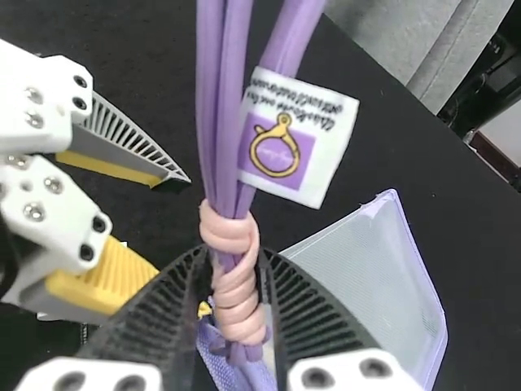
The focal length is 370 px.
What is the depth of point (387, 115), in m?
0.391
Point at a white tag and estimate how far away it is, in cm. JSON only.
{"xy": [293, 131], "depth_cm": 9.5}
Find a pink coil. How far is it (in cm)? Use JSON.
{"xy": [237, 305], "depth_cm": 12.0}
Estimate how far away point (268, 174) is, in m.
0.100
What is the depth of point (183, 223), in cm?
26.9
